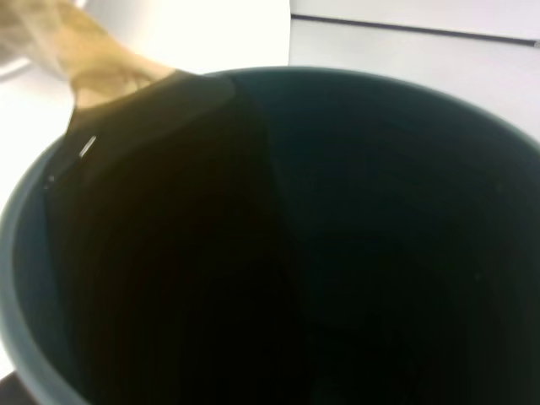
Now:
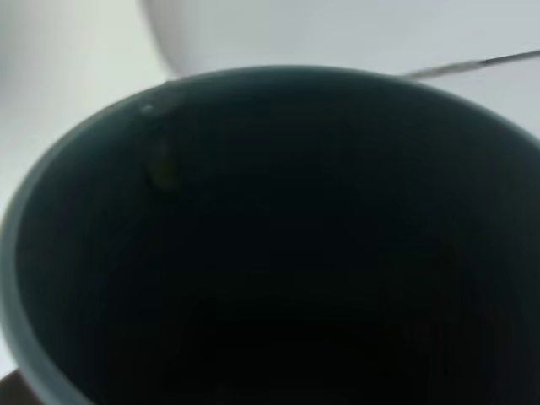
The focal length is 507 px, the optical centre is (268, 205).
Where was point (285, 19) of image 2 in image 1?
out of view
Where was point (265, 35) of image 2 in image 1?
out of view
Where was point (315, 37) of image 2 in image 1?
out of view
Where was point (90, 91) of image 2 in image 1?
out of view
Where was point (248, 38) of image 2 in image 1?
out of view
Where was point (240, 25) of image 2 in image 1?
out of view
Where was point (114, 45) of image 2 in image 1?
out of view
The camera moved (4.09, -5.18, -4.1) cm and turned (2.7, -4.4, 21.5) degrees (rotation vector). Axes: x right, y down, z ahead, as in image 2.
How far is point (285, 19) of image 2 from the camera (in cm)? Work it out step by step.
Same point in image 1: out of view, so can't triangulate
Depth by eye: about 34.5 cm
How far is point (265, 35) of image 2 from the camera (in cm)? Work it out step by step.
Same point in image 1: out of view, so can't triangulate
Depth by eye: about 35.3 cm
